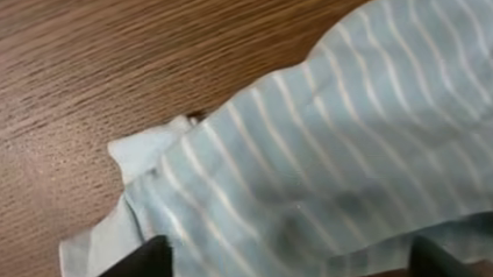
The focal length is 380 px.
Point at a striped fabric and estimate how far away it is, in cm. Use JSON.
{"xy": [459, 127], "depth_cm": 14.7}
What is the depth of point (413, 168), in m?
0.14
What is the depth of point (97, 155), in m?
0.15
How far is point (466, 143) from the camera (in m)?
0.15
